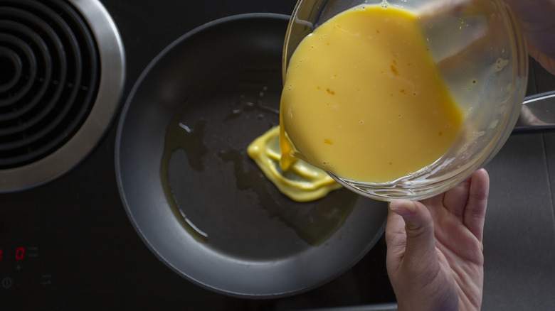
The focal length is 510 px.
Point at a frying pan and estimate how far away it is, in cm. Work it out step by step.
Location: (220, 175)
Edges: (166, 47), (290, 292)
Span in the image = √((290 - 166)² + (292 - 47)²) = 275 px
True span ≈ 27.0 cm
Depth = focal length · true span / span in the image = 510 · 27.0 / 275 = 50.1 cm
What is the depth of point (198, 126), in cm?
51.6
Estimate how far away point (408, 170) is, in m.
0.364
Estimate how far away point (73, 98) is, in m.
0.481
